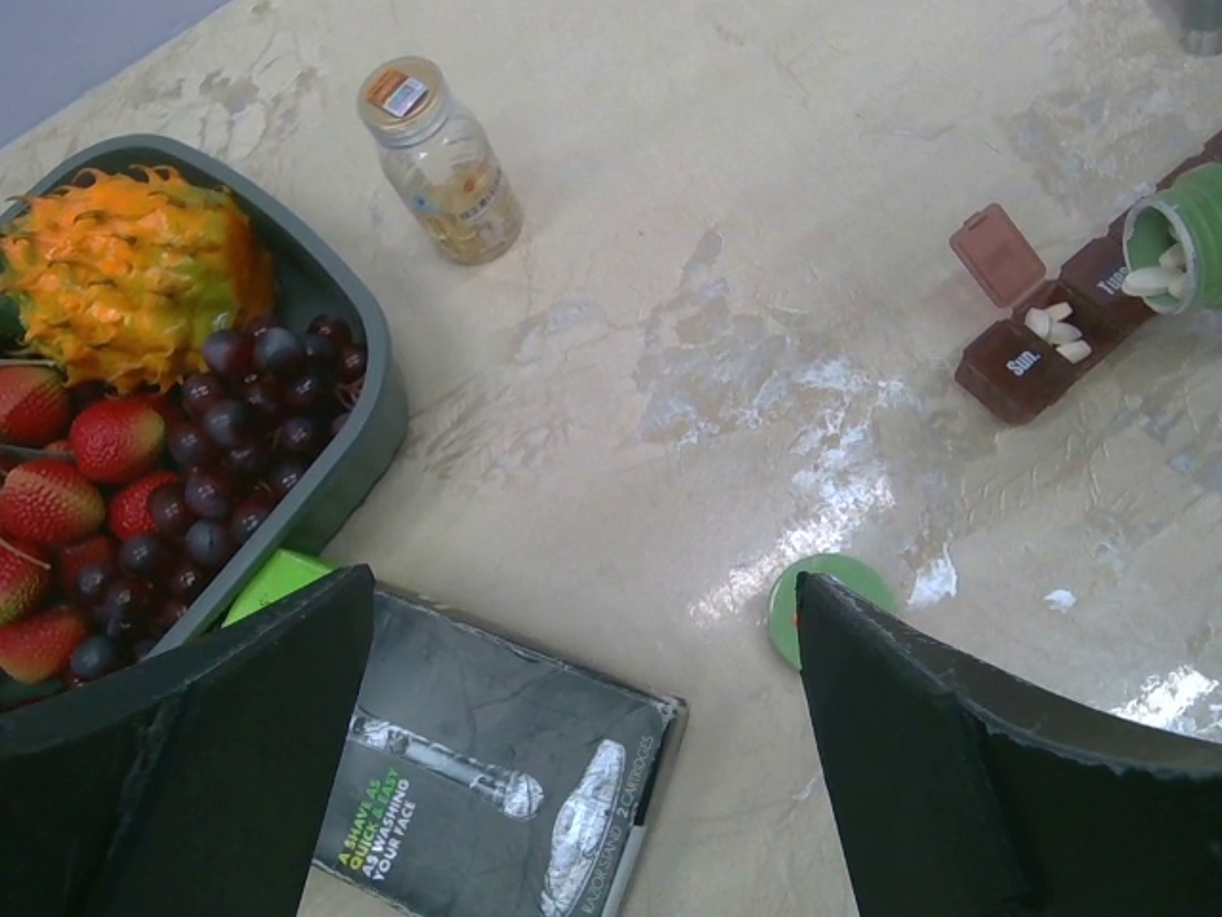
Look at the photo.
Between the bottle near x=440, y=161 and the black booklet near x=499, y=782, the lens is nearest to the black booklet.
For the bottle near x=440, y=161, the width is 5 centimetres.
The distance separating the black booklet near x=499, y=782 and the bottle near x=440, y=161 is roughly 26 centimetres.
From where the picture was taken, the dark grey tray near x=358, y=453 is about 32 centimetres away.
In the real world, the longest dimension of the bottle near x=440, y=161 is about 10 centimetres.
